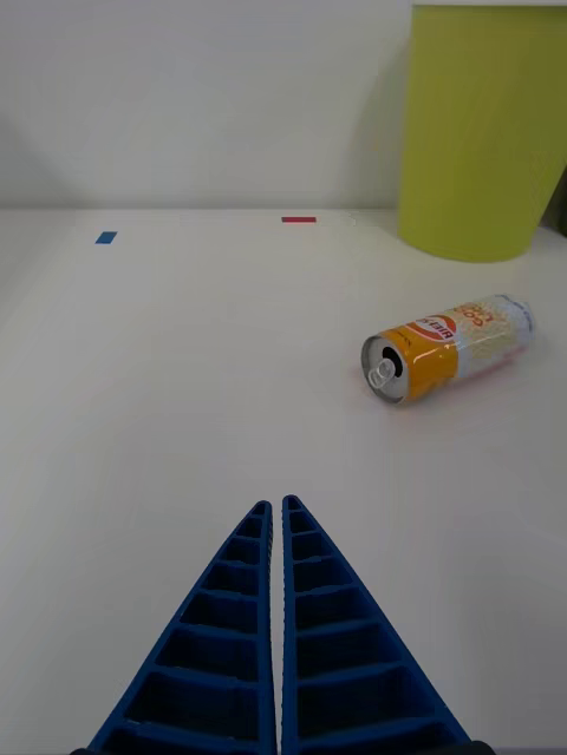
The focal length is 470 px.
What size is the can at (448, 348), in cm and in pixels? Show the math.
Physical size ≈ 13.7 cm
Edge pixels: (365, 377), (533, 320)
Size in the image = sqrt((533 - 365)^2 + (377 - 320)^2) = 177 px
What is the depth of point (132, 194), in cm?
63.5
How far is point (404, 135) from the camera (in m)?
0.51
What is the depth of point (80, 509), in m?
0.27
